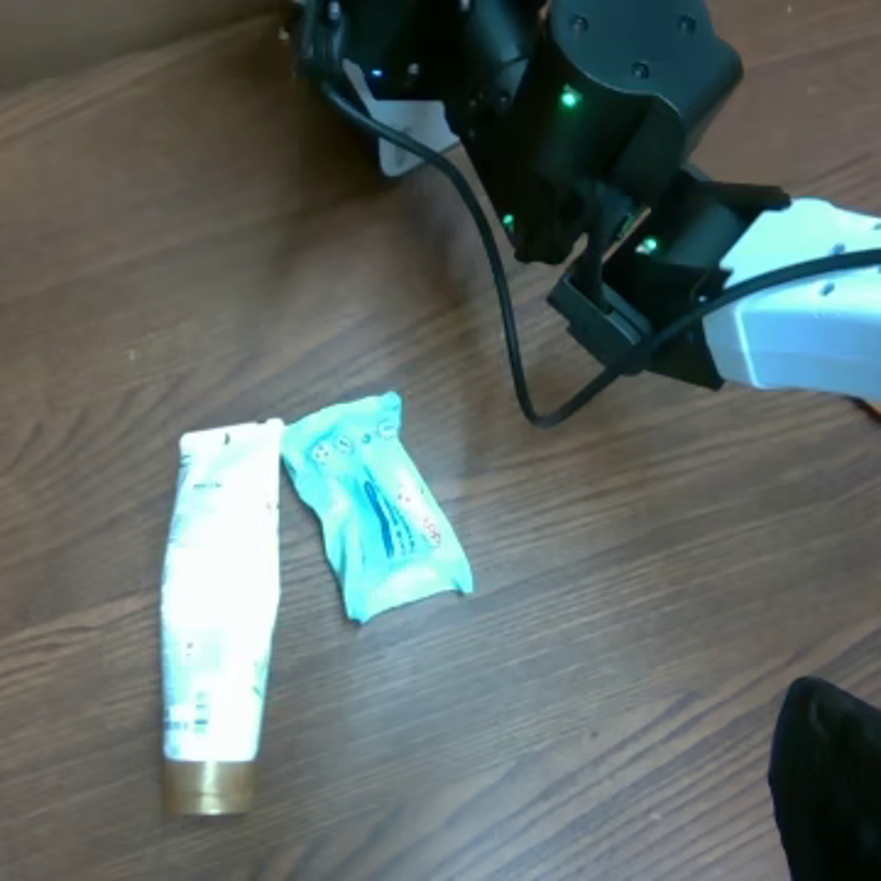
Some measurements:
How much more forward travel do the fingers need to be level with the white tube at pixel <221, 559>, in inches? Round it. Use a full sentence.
Along where the gripper points, the separation between its tips and the white tube at pixel <221, 559> is 12 inches.
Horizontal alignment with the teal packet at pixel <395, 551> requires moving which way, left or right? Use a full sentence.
The side of the gripper that the teal packet at pixel <395, 551> is on is the right.
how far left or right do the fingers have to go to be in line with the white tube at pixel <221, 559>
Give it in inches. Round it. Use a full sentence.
The lateral move that lines the hand up with the white tube at pixel <221, 559> is 3 inches left.
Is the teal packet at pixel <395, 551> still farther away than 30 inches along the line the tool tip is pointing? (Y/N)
N
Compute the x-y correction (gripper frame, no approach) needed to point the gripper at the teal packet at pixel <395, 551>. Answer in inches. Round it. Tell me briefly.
Move the gripper 1 inch right and 7 inches down.
